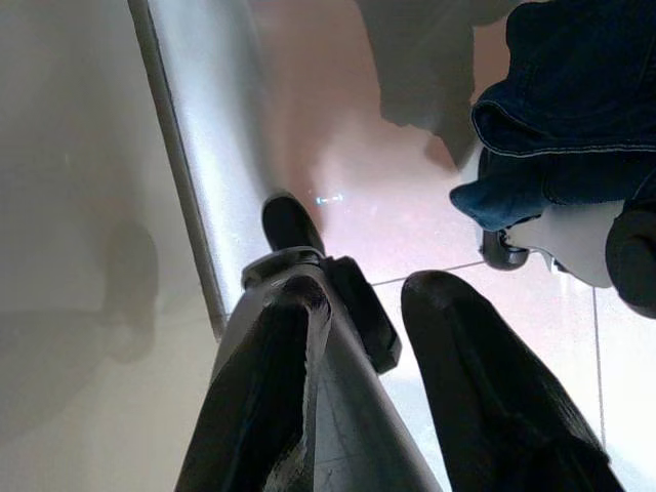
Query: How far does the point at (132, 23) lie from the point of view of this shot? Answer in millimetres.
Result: Looks like 480 millimetres.
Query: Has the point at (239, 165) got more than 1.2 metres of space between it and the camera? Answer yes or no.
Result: No
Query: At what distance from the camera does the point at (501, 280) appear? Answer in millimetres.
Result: 630 millimetres, roughly.
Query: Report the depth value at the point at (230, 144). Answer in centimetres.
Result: About 57.5 centimetres from the camera.
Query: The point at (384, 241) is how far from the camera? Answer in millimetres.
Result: About 615 millimetres from the camera.
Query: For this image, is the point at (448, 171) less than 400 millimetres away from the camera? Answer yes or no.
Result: No
